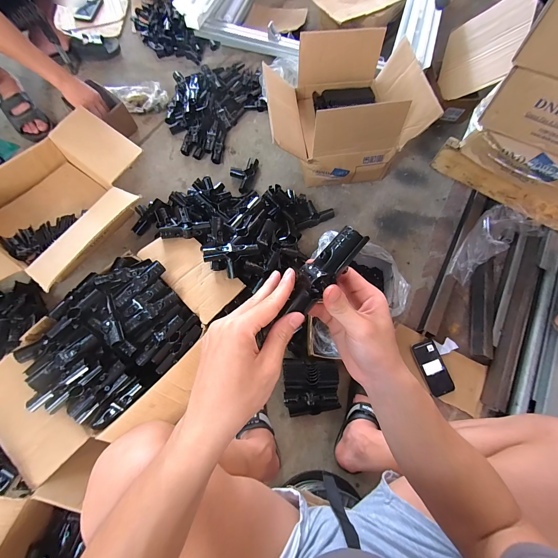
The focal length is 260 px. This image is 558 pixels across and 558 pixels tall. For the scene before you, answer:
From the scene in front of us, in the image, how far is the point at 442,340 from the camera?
2.423ft

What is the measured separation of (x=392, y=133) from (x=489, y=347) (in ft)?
2.18

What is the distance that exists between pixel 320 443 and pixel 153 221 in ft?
2.64

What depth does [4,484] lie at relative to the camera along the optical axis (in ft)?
1.97

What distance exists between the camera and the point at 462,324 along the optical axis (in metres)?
0.78

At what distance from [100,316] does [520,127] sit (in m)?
1.08

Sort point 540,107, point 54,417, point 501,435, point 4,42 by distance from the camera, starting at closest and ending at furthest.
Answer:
point 501,435 < point 54,417 < point 540,107 < point 4,42

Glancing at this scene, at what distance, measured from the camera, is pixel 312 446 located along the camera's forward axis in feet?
2.15

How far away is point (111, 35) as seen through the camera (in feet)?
3.73

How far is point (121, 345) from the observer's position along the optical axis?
568mm

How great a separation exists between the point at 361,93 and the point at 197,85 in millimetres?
612

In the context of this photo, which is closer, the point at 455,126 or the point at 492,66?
the point at 492,66

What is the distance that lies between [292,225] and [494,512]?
2.410 ft

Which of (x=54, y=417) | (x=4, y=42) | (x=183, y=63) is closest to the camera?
(x=54, y=417)

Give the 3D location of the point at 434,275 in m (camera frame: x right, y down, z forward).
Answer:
(0.494, -0.011, 0.829)

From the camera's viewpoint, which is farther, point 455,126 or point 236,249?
point 455,126

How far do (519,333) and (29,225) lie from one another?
4.740 ft

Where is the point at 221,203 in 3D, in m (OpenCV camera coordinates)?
(-0.178, -0.233, 0.811)

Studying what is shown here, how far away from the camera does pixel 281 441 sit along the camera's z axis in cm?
66.4

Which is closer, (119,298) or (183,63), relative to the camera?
(119,298)

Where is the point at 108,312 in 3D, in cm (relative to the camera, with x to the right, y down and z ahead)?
(-38.0, 7.5, 58.3)

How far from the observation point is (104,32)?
44.61 inches

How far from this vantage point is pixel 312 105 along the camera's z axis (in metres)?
0.94
